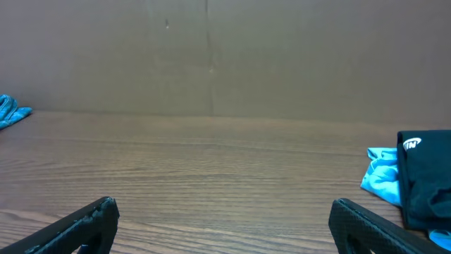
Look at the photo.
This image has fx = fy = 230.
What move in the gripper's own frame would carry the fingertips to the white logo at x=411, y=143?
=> 0.290 m right, then 0.099 m down, then 0.239 m forward
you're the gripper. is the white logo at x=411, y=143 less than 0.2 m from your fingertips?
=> no
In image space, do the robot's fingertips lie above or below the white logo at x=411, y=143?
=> below
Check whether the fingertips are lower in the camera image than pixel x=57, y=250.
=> no
